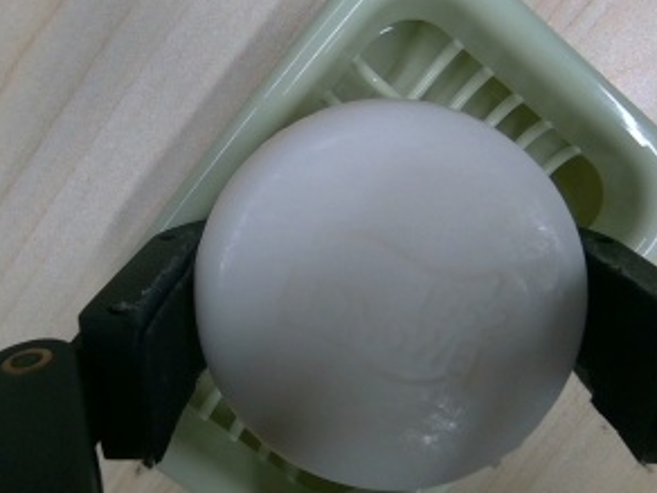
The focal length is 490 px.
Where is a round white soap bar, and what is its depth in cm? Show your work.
Location: (392, 278)
Edge pixels: (196, 296), (583, 296)
Size in pixels = 583 − 196 = 387 px
Real size ≈ 6.2 cm
Depth = focal length × real size / size in pixels = 490 × 6.2 / 387 = 7.9 cm
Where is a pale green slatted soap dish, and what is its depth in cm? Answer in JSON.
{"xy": [424, 34], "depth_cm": 11.7}
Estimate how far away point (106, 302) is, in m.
0.068
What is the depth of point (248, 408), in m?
0.078
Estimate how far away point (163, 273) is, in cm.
7.5
